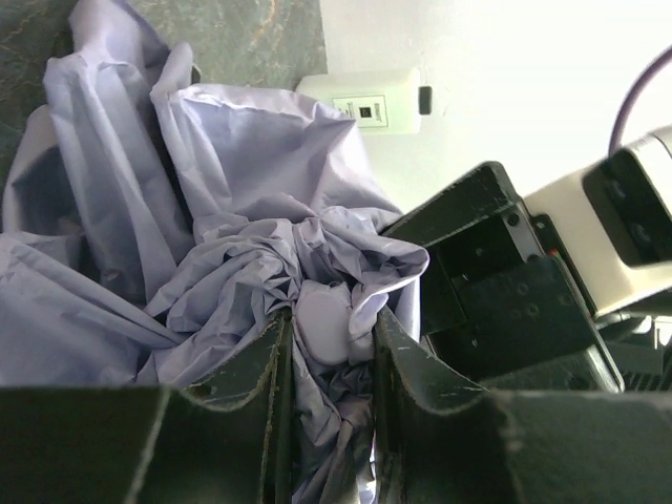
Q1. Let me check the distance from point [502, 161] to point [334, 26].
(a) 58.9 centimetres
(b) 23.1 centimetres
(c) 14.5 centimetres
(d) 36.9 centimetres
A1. (d)

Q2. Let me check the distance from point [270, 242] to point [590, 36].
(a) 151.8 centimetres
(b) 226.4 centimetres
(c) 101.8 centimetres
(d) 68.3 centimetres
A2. (d)

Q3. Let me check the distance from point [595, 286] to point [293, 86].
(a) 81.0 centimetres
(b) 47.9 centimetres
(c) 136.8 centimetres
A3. (b)

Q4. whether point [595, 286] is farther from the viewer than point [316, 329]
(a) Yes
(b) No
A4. (a)

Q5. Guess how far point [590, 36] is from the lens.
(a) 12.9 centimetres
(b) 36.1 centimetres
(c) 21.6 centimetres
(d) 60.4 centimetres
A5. (d)

